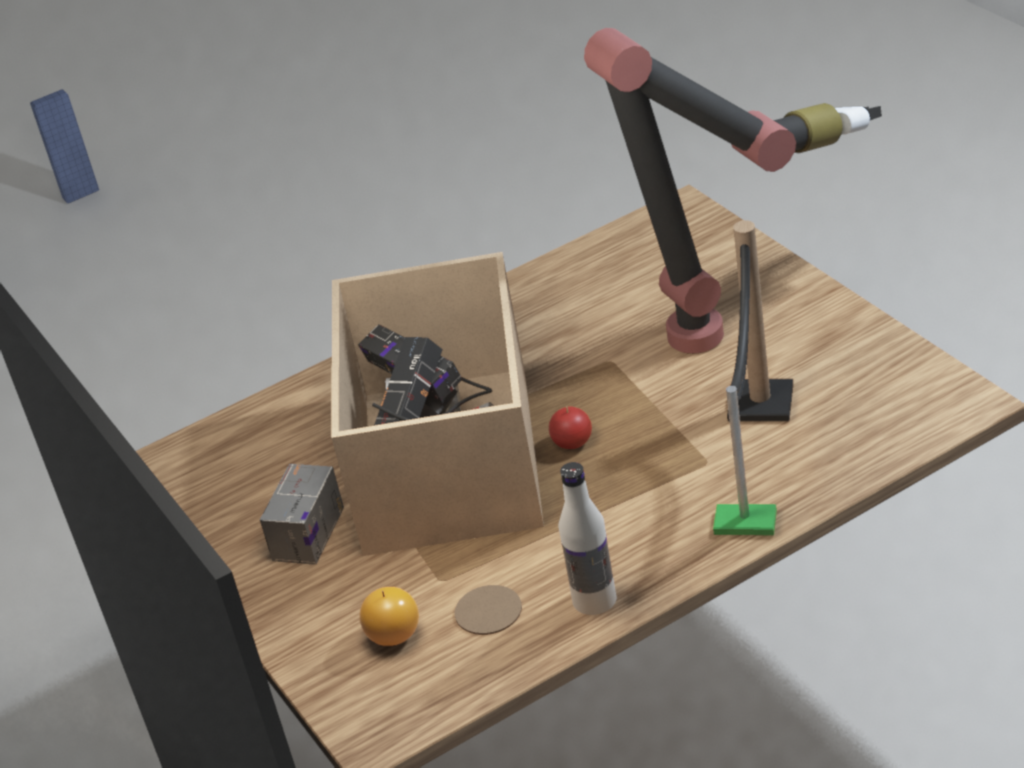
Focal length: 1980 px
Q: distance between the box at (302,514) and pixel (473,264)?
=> 0.47 metres.
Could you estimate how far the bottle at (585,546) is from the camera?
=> 2.57 metres.
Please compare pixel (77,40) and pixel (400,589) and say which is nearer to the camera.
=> Pixel (400,589).
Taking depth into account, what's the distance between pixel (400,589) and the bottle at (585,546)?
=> 0.26 metres.
